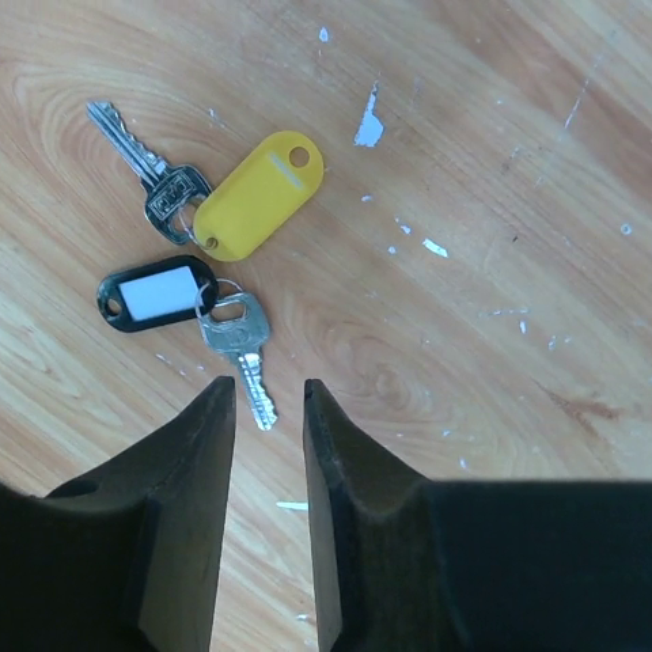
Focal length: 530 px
Plotting raw top-origin pixel (x, y) centers on a standard y-up chart, which point sits nearer the chart's bottom, the yellow-tagged key @ column 281, row 175 or the black key tag @ column 154, row 295? The yellow-tagged key.
If the photo were read like a map with north at the top, which of the black key tag @ column 154, row 295 or the yellow-tagged key @ column 281, row 175 would be further south? The black key tag.
Which of the black key tag @ column 154, row 295 or the yellow-tagged key @ column 281, row 175 does not have the other one to its right, from the camera's view? The yellow-tagged key.
With the camera looking straight north, which compass direction, west or east, leads from the black key tag @ column 154, row 295 toward the yellow-tagged key @ column 281, row 175? East.
